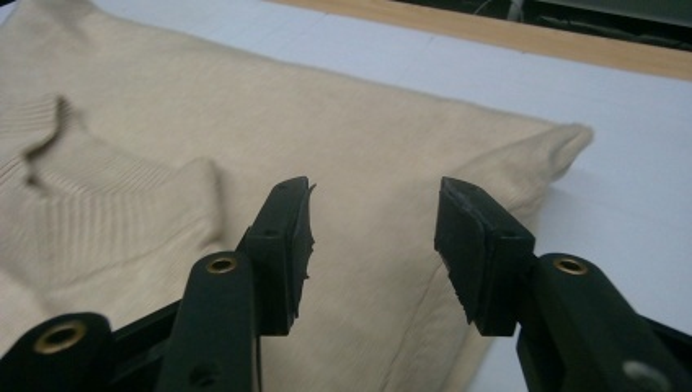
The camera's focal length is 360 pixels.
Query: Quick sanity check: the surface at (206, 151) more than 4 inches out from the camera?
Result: Yes.
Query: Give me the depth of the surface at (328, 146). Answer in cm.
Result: 23.3 centimetres.
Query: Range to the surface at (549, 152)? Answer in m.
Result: 0.172 metres.
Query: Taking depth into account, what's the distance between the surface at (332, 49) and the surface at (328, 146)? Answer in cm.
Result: 13.6 centimetres.
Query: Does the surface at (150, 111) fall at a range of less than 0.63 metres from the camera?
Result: Yes.
